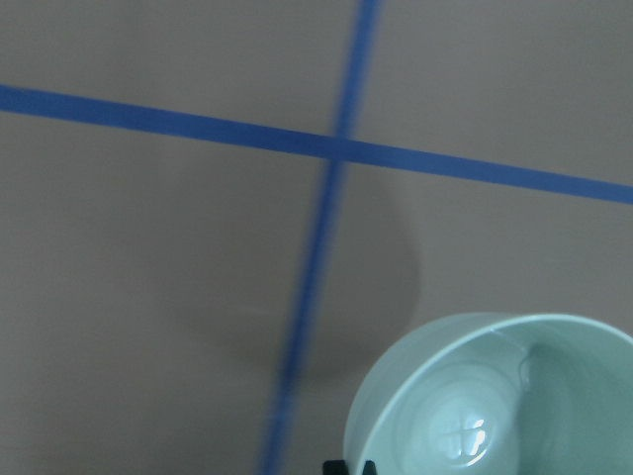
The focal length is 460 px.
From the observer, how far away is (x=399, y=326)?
239 millimetres

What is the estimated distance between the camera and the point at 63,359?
0.201 meters

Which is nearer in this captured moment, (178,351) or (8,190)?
(8,190)

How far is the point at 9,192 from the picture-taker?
18.3cm

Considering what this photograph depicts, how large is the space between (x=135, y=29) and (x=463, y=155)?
0.158 metres

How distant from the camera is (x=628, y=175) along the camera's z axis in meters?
0.254

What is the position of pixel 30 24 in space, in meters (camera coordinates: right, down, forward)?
(-0.108, -0.082, 0.173)

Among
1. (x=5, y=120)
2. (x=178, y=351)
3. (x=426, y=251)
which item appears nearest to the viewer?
(x=5, y=120)

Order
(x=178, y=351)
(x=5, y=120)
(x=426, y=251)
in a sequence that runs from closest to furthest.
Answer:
(x=5, y=120)
(x=178, y=351)
(x=426, y=251)

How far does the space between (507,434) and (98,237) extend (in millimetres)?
203

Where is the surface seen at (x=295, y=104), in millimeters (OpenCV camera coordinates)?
(-9, -60, 203)

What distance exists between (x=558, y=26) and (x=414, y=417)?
0.200 metres

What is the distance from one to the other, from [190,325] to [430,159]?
0.139 m

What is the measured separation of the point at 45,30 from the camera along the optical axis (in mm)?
174

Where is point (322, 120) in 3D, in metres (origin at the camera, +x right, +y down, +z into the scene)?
(0.003, -0.054, 0.207)

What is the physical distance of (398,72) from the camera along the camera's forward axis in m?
0.211

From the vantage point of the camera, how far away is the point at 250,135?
201 millimetres

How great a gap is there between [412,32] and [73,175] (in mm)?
160

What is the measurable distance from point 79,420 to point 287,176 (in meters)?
0.146

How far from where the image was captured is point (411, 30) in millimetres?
209

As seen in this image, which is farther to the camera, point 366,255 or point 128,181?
point 366,255

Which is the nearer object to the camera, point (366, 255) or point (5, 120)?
point (5, 120)

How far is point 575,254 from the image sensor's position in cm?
25.7
